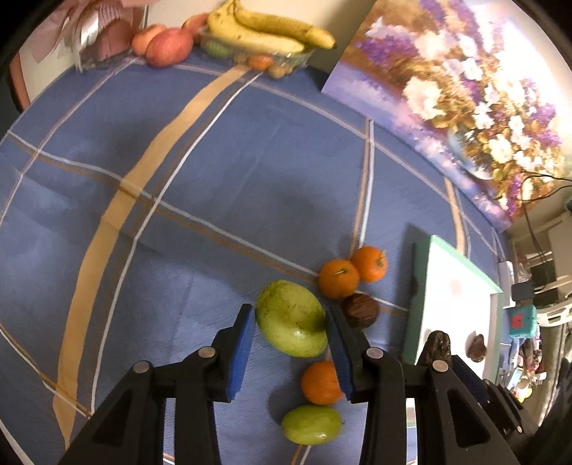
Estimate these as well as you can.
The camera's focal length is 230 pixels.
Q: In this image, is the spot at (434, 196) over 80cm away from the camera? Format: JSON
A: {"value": false}
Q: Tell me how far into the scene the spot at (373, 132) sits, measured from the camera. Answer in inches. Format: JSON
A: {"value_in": 12.5}
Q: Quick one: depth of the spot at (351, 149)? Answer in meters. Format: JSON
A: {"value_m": 0.276}
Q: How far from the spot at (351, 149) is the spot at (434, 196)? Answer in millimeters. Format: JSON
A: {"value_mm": 173}
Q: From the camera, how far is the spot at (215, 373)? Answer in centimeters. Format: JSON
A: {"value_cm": 6.6}
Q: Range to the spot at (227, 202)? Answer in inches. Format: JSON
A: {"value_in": 7.7}
